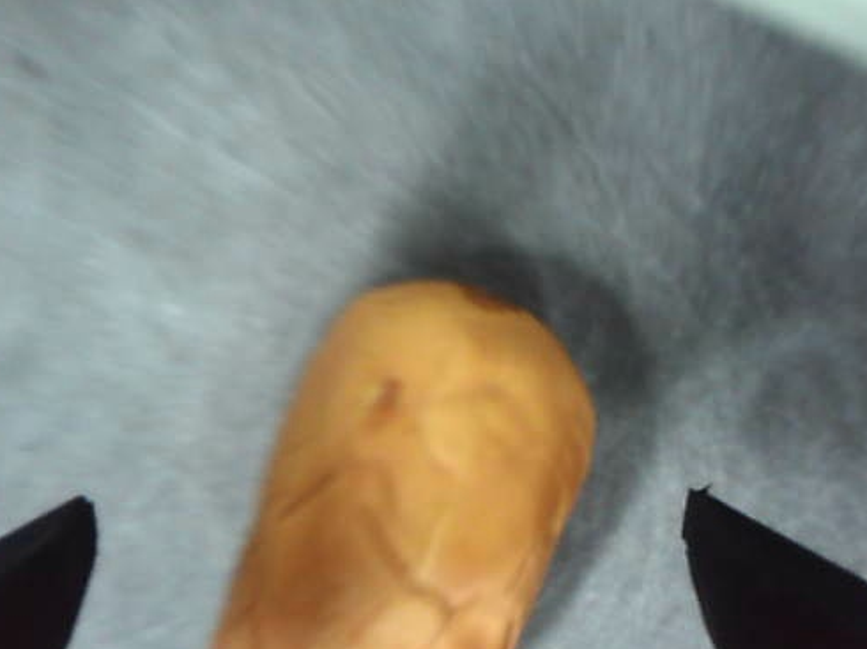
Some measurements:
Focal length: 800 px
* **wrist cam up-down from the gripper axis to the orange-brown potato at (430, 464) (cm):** up 1.4
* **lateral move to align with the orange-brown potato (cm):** right 0.5
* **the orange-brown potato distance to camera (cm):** 11.2
